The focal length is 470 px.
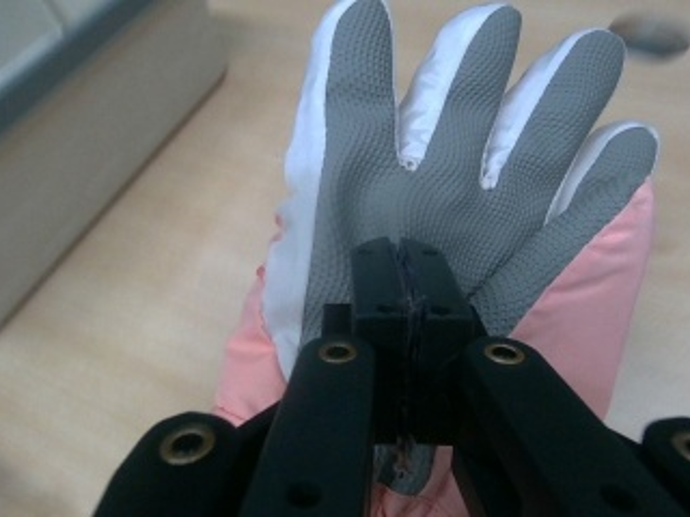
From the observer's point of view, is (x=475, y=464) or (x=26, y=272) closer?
(x=475, y=464)

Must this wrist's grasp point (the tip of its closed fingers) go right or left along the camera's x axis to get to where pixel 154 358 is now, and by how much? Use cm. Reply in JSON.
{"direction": "left", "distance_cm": 9.7}

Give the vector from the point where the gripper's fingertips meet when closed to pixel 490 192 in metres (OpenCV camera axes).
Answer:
(0.031, -0.024, 0.016)

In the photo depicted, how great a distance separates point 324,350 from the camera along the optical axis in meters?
0.072

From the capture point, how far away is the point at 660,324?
19.7cm

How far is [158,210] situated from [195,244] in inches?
1.43

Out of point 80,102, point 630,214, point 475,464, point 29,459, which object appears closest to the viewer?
point 475,464

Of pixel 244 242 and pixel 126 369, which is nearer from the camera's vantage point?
pixel 126 369

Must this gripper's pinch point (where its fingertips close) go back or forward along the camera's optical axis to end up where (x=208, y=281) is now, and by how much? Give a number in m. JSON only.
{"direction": "forward", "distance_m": 0.122}

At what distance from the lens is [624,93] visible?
0.274 meters

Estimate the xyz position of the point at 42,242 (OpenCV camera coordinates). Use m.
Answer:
(-0.152, -0.008, 0.234)

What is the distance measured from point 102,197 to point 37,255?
4.5 cm

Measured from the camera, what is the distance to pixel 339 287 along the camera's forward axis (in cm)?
10.7

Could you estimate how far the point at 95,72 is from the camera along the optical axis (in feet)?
0.738

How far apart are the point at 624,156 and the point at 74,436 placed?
22.9 cm

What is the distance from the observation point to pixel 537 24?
31.8cm

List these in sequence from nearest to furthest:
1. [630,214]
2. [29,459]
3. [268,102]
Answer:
[630,214] < [29,459] < [268,102]

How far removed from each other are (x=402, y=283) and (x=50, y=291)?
0.224 metres

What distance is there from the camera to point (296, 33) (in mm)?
344

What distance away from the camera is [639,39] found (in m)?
0.301

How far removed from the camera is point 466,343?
2.98 inches

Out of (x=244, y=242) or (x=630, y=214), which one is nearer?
(x=630, y=214)

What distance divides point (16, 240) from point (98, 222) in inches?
1.87

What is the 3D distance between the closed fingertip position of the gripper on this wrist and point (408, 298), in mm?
28

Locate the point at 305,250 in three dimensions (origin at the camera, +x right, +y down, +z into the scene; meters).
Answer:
(-0.010, -0.002, 0.116)

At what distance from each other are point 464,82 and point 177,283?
0.169 meters

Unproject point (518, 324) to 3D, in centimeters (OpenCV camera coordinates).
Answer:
(4.3, 1.6, 11.6)
